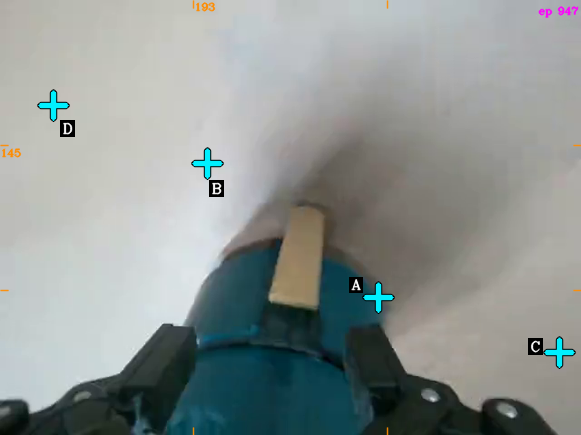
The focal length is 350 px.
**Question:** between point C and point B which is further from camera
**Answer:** point C

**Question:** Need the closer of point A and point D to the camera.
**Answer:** point D

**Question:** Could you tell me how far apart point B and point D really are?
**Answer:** 15.4 centimeters

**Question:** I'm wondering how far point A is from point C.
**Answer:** 24.3 centimeters

